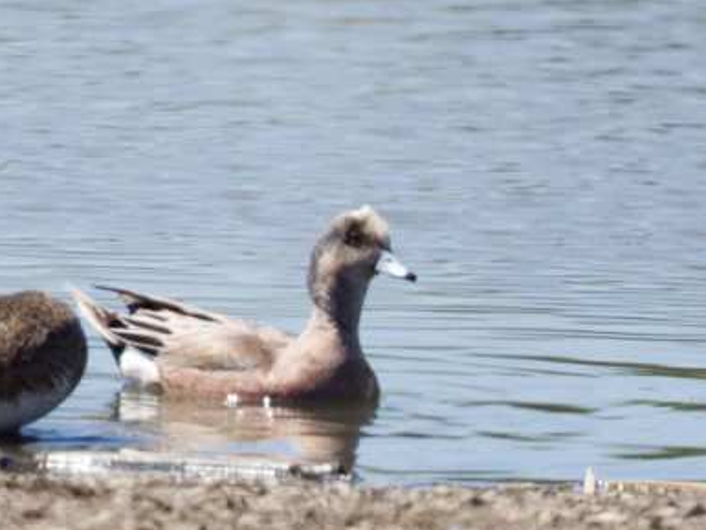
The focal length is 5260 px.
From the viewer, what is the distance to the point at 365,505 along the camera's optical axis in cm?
1516

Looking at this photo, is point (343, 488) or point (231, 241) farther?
point (231, 241)

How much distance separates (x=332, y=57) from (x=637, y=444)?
56.7ft

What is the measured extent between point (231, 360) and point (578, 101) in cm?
1183

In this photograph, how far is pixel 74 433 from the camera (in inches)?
812

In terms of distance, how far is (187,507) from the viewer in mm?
14839

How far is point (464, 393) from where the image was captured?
21565mm

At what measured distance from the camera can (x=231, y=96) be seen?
34332 mm

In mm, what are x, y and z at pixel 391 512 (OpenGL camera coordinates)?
(109, -700, -14899)

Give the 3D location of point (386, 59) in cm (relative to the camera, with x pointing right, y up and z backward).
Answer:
(23, 143, -3670)

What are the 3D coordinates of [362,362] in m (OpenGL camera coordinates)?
(0.04, -0.40, -21.81)

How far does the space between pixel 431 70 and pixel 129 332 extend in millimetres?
13407

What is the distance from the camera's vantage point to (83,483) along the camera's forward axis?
15.7 metres

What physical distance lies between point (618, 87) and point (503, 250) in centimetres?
807

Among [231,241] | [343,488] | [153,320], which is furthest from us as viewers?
[231,241]

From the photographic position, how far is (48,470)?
721 inches

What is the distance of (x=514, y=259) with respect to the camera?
26.5m

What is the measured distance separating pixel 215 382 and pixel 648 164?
8644 millimetres

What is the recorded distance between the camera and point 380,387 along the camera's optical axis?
72.4 ft

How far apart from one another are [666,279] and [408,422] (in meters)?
5.11

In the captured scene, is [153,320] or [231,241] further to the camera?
[231,241]

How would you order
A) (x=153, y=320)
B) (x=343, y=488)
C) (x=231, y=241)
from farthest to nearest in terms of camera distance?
(x=231, y=241)
(x=153, y=320)
(x=343, y=488)

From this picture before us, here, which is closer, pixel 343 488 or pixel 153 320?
pixel 343 488
